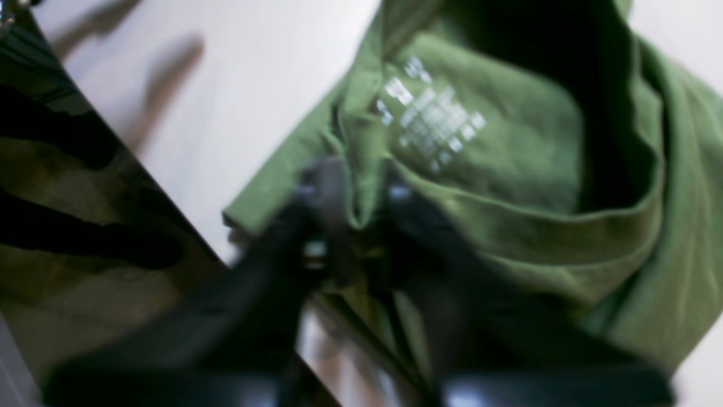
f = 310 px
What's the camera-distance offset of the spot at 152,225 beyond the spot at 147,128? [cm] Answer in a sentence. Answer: That's about 83.3 centimetres.
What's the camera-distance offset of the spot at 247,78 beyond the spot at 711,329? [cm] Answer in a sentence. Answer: That's about 7.1 centimetres.
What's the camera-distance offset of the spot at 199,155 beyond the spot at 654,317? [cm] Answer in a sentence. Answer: That's about 7.4 centimetres.
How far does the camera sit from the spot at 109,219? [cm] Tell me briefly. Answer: About 106.5 centimetres.
